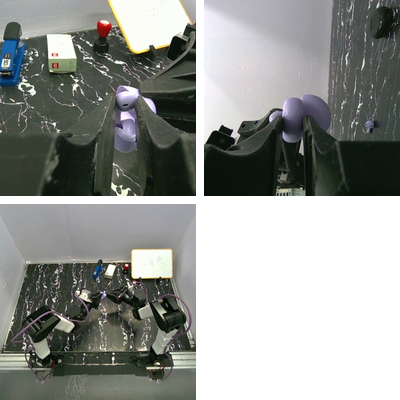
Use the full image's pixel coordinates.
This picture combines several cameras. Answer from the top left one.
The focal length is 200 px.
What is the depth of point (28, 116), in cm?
32.0
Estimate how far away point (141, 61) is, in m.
0.520
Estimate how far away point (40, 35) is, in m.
0.551
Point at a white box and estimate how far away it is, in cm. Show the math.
Pixel: (61, 52)
Endpoints: (48, 54), (75, 52)
Size in pixels = √((75 − 48)² + (54 − 52)²) = 27 px
Actual size ≈ 5.5 cm
Distance from the camera = focal length × actual size / size in pixels = 200 × 5.5 / 27 = 40.7 cm
